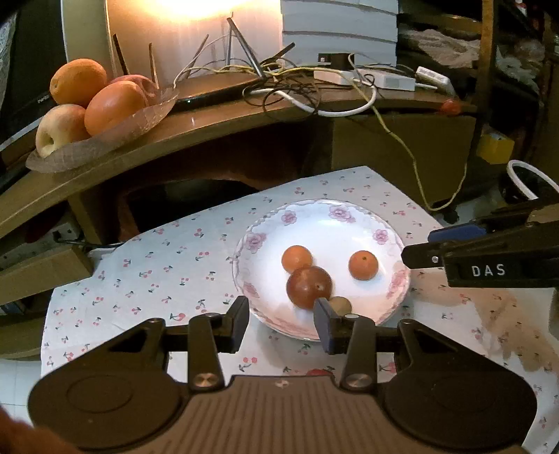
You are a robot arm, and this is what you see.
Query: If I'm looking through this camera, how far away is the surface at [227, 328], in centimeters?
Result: About 10.7 centimeters.
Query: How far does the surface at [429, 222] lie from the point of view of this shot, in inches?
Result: Close to 12.8 inches.
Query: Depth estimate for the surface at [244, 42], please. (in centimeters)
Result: The camera is 40.5 centimeters from the surface at [244, 42].
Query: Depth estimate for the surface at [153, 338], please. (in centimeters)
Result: The depth is 7.5 centimeters.
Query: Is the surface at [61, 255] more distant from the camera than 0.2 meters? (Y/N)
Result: Y
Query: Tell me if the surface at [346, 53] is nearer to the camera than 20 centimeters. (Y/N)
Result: N
